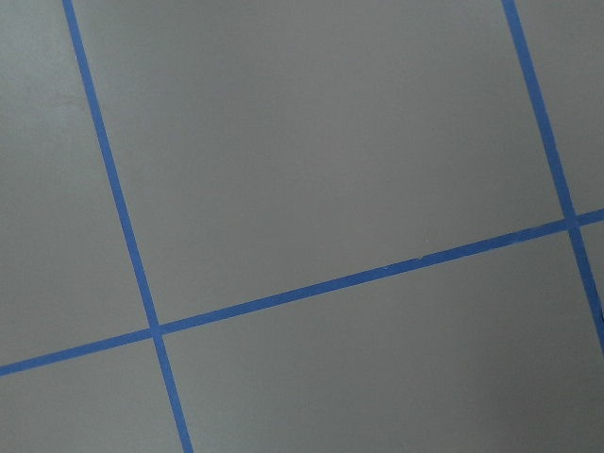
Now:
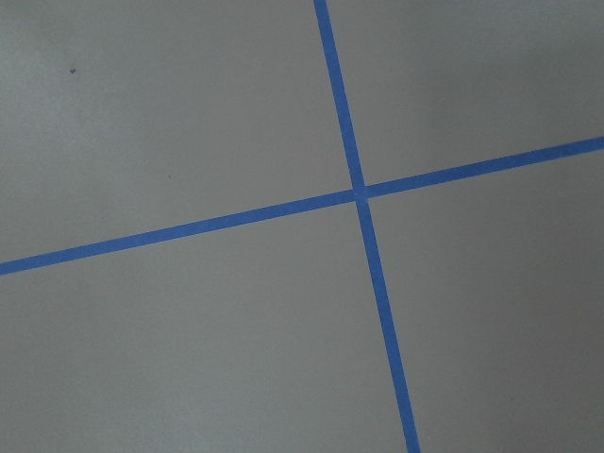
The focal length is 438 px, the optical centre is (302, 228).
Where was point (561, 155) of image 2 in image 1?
[315, 291]
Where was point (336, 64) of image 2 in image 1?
[132, 225]
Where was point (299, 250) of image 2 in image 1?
[117, 375]
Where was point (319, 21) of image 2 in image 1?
[116, 190]
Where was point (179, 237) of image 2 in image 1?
[27, 367]
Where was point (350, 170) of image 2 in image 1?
[150, 310]
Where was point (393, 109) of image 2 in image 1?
[179, 259]
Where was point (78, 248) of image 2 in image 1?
out of view
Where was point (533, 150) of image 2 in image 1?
[293, 288]
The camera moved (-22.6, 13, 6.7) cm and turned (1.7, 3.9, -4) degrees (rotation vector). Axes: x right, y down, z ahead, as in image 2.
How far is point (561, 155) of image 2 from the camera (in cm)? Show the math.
Match in image 1: (315, 291)
Lens distortion: small
With the camera's turn undone = (315, 291) rotated by (-1.7, -3.9, 4) degrees = (280, 304)
Parallax in x = 280 - 561 = -281 px
Pixels from centre = 280 - 302 = -22 px
Depth = (focal length · move right - pixels from centre · move ahead) / parallax = (438 · (-22.6) - (-22) · 6.7) / (-281) = (-9898.8 - (-147.4)) / (-281) = -9751.4 / (-281) = 34.7 cm
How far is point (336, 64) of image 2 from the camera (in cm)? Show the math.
Match in image 1: (132, 225)
Lens distortion: small
With the camera's turn undone = (132, 225) rotated by (-1.7, -3.9, 4) degrees = (97, 225)
Parallax in x = 97 - 336 = -239 px
Pixels from centre = 97 - 302 = -205 px
Depth = (focal length · move right - pixels from centre · move ahead) / parallax = (438 · (-22.6) - (-205) · 6.7) / (-239) = (-9898.8 - (-1373.5)) / (-239) = -8525.3 / (-239) = 35.7 cm
